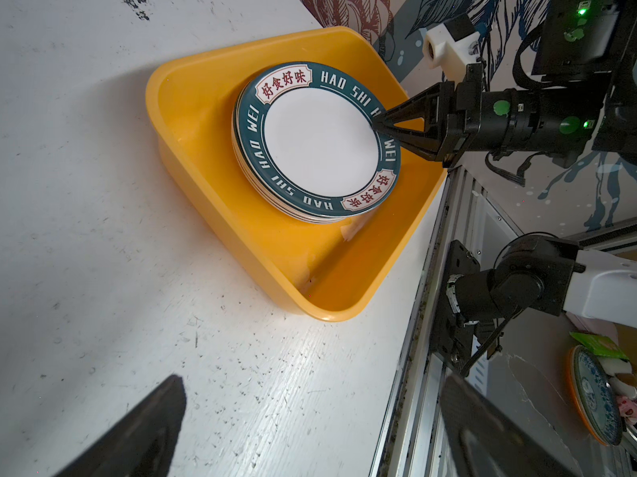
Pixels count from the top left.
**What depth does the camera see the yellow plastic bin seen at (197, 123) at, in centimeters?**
~27.2 cm

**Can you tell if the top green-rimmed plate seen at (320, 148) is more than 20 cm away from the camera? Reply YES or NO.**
YES

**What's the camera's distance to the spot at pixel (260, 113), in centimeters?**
~28.1 cm

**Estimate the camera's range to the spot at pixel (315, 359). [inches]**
~10.7 in

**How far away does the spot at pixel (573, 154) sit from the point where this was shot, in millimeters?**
~271 mm

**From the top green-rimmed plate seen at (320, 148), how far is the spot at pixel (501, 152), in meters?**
~0.189 m

